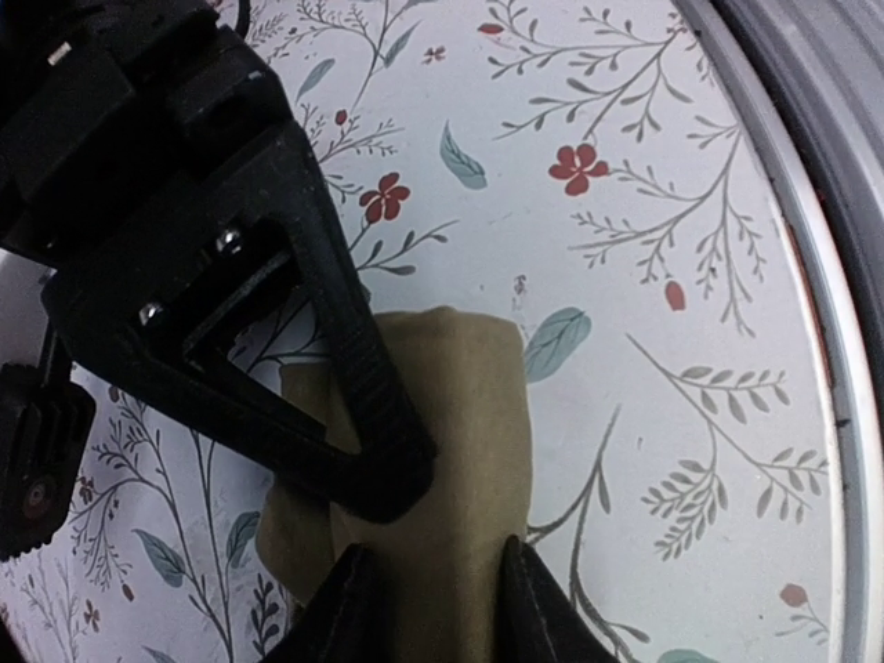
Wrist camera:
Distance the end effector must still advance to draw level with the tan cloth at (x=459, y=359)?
Around 0.8 in.

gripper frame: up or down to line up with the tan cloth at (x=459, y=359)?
Up.

